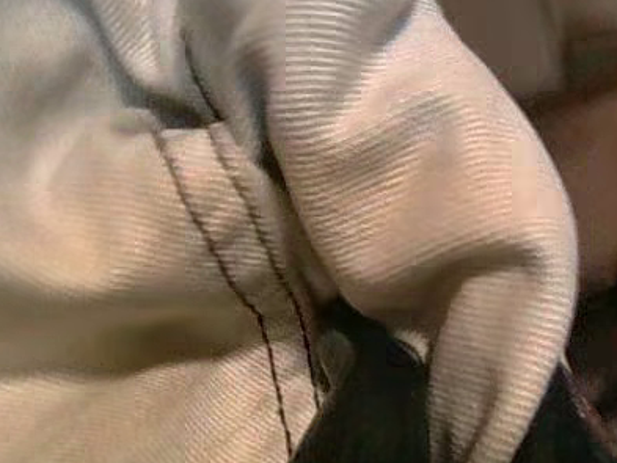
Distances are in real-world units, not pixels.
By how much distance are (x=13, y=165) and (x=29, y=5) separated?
0.086ft

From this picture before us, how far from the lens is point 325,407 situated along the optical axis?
0.232 feet

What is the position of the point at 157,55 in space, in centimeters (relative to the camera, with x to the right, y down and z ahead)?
(-2.3, -2.7, 10.4)

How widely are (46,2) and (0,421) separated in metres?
0.06

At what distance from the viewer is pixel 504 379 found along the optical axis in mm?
64

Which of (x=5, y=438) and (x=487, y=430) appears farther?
(x=5, y=438)

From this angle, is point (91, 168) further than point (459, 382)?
Yes

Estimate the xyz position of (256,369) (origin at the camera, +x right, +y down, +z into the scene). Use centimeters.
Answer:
(-0.8, 2.1, 9.7)

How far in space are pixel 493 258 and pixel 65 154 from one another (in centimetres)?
6.4

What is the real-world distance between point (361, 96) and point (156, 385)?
2.10 inches

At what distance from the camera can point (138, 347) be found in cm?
9.9

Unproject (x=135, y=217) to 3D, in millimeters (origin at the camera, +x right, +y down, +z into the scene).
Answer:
(-23, -2, 90)

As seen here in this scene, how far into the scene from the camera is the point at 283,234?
0.301 feet

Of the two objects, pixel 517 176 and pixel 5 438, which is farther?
pixel 5 438

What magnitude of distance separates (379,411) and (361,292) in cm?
1.8

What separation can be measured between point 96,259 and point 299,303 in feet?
0.09

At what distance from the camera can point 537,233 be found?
2.70 inches

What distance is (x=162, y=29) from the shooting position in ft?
0.34

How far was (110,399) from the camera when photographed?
0.330 feet

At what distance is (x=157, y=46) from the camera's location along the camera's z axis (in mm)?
105

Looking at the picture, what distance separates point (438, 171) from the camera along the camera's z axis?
7.6 centimetres
